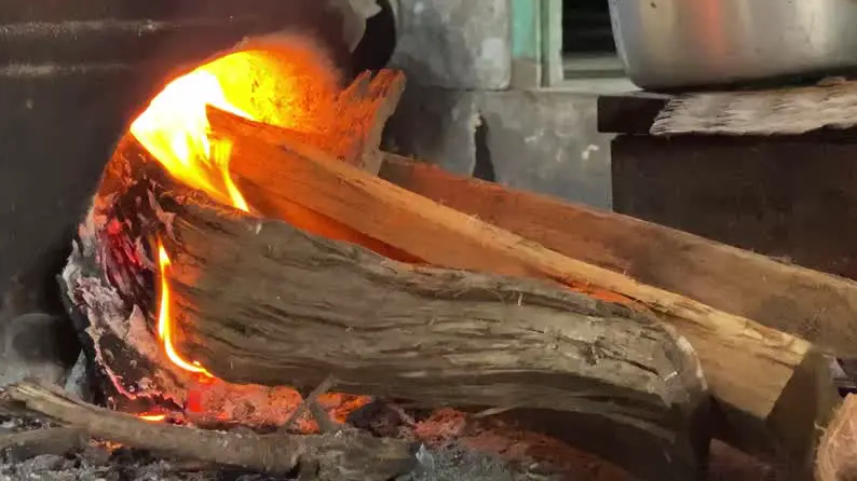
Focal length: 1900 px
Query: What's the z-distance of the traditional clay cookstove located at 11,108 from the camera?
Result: About 112.9 centimeters
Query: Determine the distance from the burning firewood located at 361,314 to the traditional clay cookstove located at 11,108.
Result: About 24.4 centimeters
